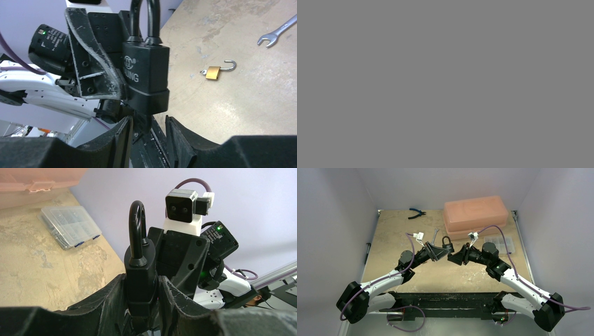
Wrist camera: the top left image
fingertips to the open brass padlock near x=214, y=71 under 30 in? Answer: Yes.
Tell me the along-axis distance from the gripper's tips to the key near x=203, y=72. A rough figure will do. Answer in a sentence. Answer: For the fingertips to be even with the key near x=203, y=72, the arm must advance 24 cm.
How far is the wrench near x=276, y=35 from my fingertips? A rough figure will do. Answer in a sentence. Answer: From the end effector fingertips to the wrench near x=276, y=35 it is 37 cm.
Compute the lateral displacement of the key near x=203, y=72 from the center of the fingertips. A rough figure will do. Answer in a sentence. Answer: I need to move sideways to line up with the key near x=203, y=72, and the move is 15 cm right.
